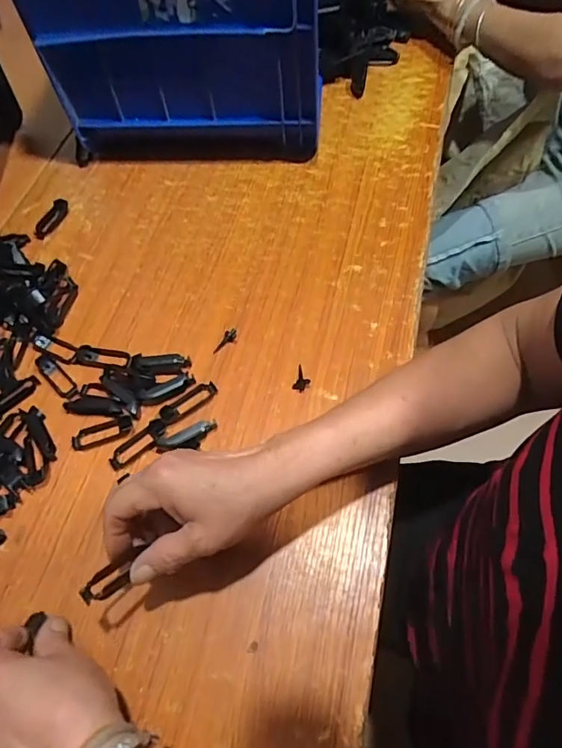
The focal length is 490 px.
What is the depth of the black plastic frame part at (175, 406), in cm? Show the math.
Edges: (159, 419), (214, 384)
Physical size ≈ 6.2 cm
Size in the image = √((214 - 159)² + (419 - 384)²) = 65 px
Distance from the camera = focal length × physical size / size in the image = 490 × 6.2 / 65 = 46.7 cm
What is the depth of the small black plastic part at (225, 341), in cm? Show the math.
Edges: (231, 328), (216, 353)
Physical size ≈ 2.9 cm
Size in the image = √((231 - 216)² + (353 - 328)²) = 29 px
Distance from the camera = focal length × physical size / size in the image = 490 × 2.9 / 29 = 49.0 cm
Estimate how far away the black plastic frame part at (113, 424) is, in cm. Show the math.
Edges: (71, 444), (133, 422)
Physical size ≈ 6.0 cm
Size in the image = √((133 - 71)² + (444 - 422)²) = 66 px
Distance from the camera = focal length × physical size / size in the image = 490 × 6.0 / 66 = 44.5 cm
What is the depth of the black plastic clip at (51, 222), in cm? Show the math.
Edges: (66, 200), (36, 239)
Physical size ≈ 5.9 cm
Size in the image = √((66 - 36)² + (239 - 200)²) = 49 px
Distance from the camera = focal length × physical size / size in the image = 490 × 5.9 / 49 = 59.0 cm
